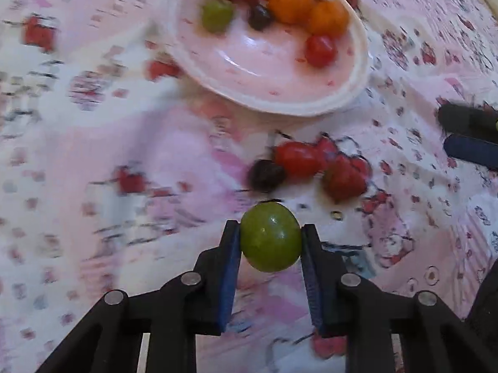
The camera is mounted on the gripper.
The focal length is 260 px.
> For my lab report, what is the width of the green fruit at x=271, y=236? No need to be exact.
3 cm
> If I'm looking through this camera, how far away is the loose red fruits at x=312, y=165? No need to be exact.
18 cm
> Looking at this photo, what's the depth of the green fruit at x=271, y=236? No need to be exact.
11 cm
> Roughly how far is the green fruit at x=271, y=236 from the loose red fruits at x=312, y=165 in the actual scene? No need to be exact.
8 cm
